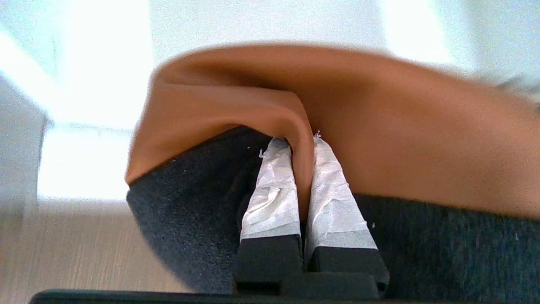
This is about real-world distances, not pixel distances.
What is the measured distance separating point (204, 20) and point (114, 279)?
17.44 inches

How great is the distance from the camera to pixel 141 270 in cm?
41.6

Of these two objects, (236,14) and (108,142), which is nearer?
(108,142)

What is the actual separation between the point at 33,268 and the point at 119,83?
0.281 meters

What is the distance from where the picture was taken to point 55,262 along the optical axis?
15.06 inches

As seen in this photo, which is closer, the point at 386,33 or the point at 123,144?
the point at 123,144

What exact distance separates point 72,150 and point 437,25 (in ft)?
2.824

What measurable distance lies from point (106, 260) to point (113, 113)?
0.217 metres

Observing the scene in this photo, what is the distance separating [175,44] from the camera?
0.447 m

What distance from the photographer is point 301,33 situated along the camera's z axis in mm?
561

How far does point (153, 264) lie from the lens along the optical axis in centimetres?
42.4

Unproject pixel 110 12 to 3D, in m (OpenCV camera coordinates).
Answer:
(-0.241, -0.215, 0.410)

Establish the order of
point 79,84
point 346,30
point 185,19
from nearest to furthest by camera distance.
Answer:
point 79,84
point 185,19
point 346,30

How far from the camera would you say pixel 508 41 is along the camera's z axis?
1.836 ft

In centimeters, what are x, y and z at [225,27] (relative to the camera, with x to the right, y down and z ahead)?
(-8.0, -23.2, 49.4)

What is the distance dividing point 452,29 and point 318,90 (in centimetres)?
74.5

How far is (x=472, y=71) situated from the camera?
0.619 m

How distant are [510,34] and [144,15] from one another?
0.707 m

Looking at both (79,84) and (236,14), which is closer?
(79,84)

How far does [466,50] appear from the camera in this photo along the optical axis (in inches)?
25.25

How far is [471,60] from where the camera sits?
2.061 ft

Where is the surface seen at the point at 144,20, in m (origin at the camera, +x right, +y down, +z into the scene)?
(-0.201, -0.217, 0.437)

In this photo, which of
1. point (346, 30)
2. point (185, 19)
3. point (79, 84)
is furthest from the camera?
point (346, 30)
